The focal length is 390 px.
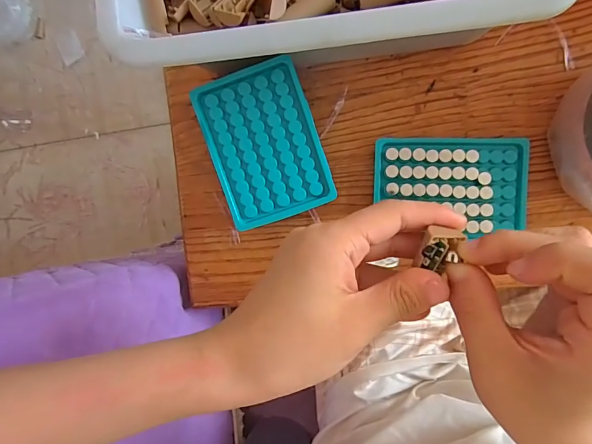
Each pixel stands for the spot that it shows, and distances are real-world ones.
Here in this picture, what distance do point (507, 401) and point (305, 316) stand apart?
96 millimetres

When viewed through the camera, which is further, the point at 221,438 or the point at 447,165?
the point at 221,438

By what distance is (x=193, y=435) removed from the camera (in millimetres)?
419

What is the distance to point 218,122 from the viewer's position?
13.91 inches

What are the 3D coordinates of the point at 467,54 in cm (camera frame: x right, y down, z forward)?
(15.5, -15.2, 35.2)

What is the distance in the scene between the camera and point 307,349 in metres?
0.163

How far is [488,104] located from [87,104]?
0.950 m

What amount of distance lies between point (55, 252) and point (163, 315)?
0.829 m

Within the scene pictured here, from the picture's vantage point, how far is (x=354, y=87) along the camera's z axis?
0.374 meters

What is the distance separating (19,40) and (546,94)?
1.136 meters

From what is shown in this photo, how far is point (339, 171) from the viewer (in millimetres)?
383

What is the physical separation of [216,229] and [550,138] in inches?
12.66

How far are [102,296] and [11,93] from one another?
95.7cm

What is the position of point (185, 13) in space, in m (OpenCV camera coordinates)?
(-0.082, -0.156, 0.296)

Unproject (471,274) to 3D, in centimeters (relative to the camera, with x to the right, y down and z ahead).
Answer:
(7.7, 2.3, 17.0)

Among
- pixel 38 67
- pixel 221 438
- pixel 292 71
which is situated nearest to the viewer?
pixel 292 71

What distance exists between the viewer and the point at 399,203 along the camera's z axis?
179mm

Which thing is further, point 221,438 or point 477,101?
point 221,438

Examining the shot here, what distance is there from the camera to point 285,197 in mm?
356

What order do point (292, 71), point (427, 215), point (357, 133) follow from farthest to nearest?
point (357, 133)
point (292, 71)
point (427, 215)

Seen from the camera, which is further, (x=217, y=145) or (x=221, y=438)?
(x=221, y=438)

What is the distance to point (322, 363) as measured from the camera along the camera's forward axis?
16.4 centimetres

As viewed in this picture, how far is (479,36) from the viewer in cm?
34.6
